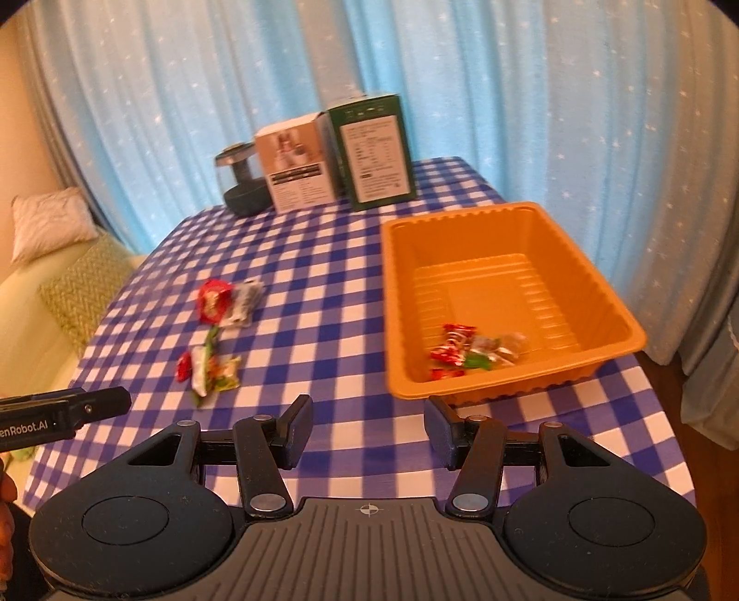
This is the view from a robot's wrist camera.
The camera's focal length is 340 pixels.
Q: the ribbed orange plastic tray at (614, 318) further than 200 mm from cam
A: Yep.
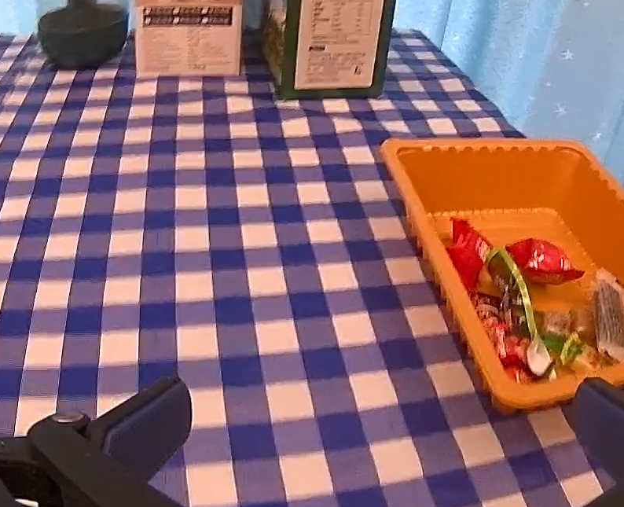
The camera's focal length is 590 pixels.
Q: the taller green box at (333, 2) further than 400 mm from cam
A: Yep.
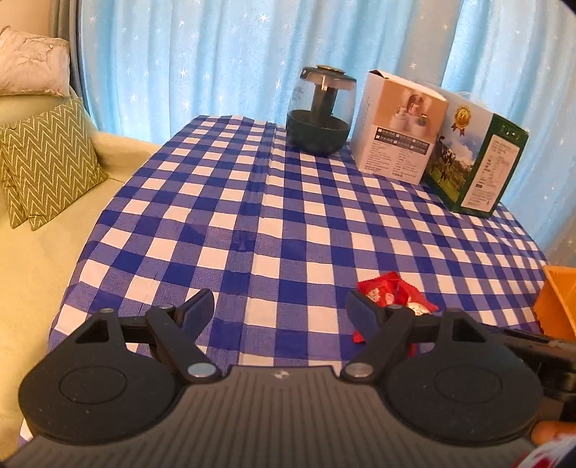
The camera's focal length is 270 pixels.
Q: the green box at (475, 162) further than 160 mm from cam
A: Yep.
